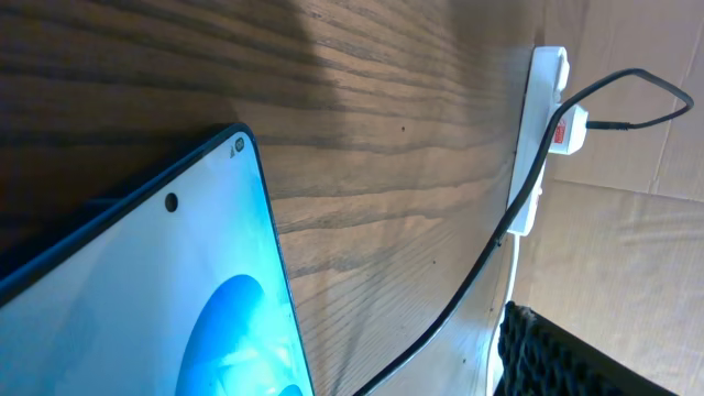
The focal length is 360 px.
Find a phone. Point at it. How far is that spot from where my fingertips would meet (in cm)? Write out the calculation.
Where the fingertips would meet: pixel (351, 324), depth ≈ 9.5 cm
Phone: pixel (147, 308), depth ≈ 7.5 cm
Forward = object depth - fingertip depth = 7.5 - 9.5 = -2.0 cm
Right of the fingertips ≈ -4.3 cm
Down from the fingertips ≈ -1.0 cm
Straight-line distance = √(forward² + right² + down²) = √((-2.0)² + (-4.3)² + (-1.0)²) = 4.8 cm
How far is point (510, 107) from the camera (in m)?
0.341
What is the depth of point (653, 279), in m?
0.686
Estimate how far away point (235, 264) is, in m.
0.095
